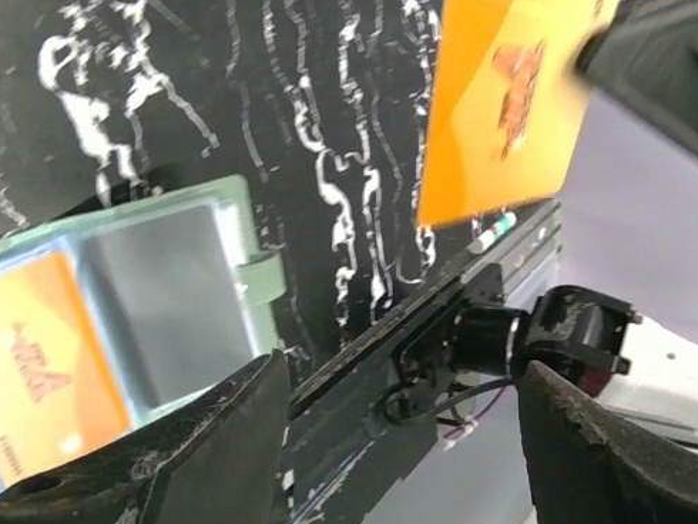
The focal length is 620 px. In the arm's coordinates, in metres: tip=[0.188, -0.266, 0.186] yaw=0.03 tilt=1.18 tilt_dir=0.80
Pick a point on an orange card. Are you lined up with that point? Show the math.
Orange card: at (9, 333)
Going straight down, the gripper lands at: (26, 297)
Error right in the picture ≈ -0.007 m
Error up in the picture ≈ -0.013 m
Picture right, in the arm's axes = (cos(yaw), sin(yaw)) = (cos(0.03), sin(0.03)) = (1.000, 0.030)
Picture up, in the arm's axes = (-sin(yaw), cos(yaw)) = (-0.030, 1.000)
Move = error right × picture right + error up × picture up = -0.007 × (1.000, 0.030) + (-0.013) × (-0.030, 1.000) = (-0.007, -0.013) m
Goal = tip + move = (0.188, -0.266) + (-0.007, -0.013) = (0.181, -0.279) m
Distance to move = √((-0.007)² + (-0.013)²) = 0.015 m
Lined up (within 0.02 m)? 0.015 < 0.02, so yes
